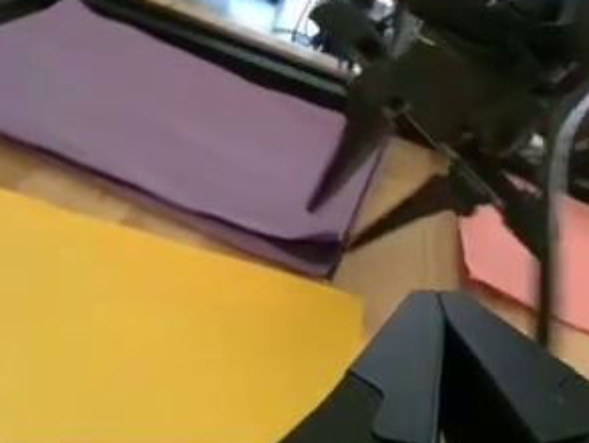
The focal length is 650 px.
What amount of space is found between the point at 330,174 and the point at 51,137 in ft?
0.593

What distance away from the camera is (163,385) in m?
0.290

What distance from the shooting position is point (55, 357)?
288 millimetres

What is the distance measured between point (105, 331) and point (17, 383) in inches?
1.79

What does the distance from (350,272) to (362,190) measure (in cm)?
11.1

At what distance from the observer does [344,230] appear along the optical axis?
445 mm

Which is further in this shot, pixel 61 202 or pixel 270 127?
pixel 270 127

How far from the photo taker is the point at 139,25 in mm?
651

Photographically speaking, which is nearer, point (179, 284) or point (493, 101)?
point (493, 101)

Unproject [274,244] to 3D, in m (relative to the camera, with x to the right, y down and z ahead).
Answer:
(-0.011, 0.014, 0.407)

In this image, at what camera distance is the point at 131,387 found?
0.284m

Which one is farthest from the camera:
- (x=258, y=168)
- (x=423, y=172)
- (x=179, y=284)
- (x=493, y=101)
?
(x=423, y=172)

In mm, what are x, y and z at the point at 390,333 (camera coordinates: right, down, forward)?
(13, 15, 87)

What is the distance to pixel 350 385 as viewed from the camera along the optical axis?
0.072 m

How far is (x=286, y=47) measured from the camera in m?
0.723

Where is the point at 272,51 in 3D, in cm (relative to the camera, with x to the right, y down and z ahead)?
(-2.1, -17.6, 68.1)

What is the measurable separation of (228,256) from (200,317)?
0.057 meters

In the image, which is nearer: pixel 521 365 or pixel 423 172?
pixel 521 365

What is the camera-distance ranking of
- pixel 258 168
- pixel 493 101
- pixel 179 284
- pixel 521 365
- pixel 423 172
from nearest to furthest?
1. pixel 521 365
2. pixel 493 101
3. pixel 179 284
4. pixel 258 168
5. pixel 423 172

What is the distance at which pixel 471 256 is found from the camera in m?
0.461

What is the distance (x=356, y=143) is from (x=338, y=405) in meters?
0.304

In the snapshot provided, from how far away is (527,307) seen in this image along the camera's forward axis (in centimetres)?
43.2

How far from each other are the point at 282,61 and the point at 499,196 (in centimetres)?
39.6
